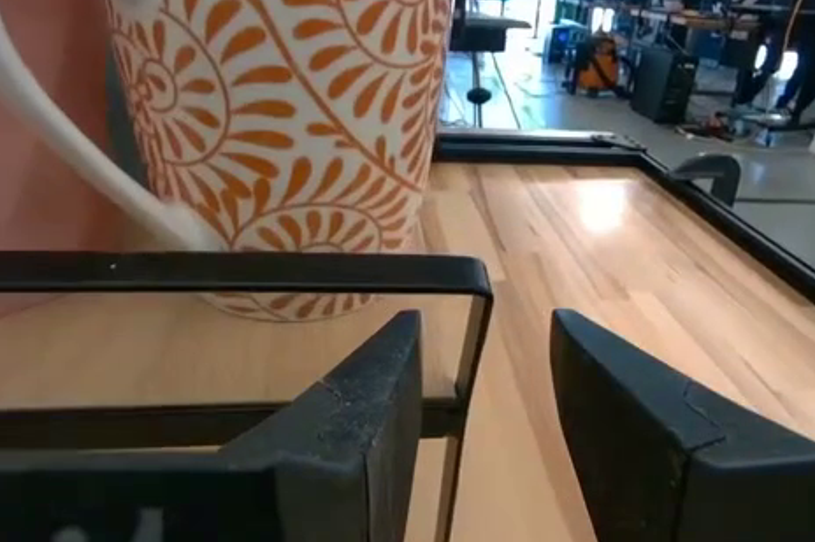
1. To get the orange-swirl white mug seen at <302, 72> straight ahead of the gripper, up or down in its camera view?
up
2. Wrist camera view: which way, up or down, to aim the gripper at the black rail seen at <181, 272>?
up
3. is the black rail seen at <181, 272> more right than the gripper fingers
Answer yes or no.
No
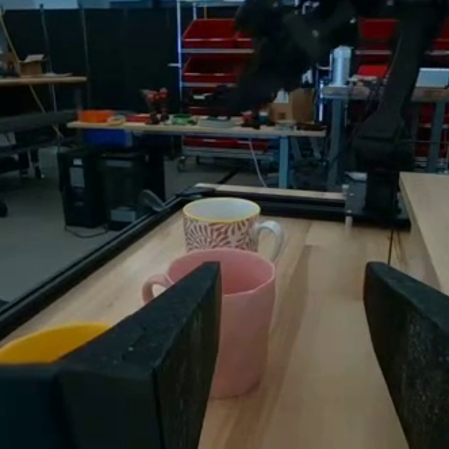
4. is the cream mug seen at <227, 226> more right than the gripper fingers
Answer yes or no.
No
